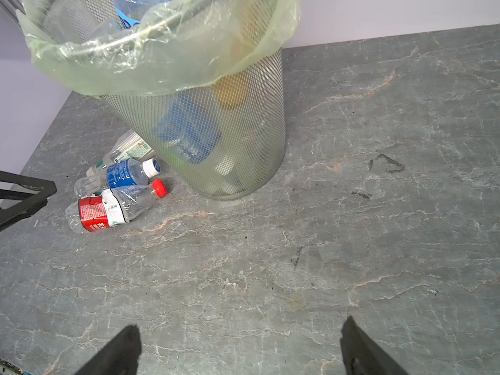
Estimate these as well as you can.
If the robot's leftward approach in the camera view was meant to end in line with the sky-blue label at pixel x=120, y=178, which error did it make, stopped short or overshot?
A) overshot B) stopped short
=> B) stopped short
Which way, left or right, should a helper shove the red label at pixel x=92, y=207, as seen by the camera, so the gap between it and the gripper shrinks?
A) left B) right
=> B) right
